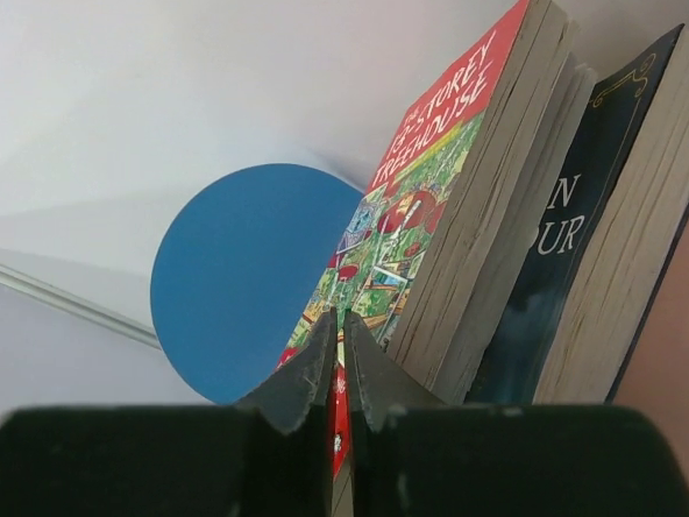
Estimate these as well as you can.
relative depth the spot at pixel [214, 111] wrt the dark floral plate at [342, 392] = Not in frame
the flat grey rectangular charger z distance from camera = No flat grey rectangular charger in this image
dark blue-grey book position in the image = [559, 245]
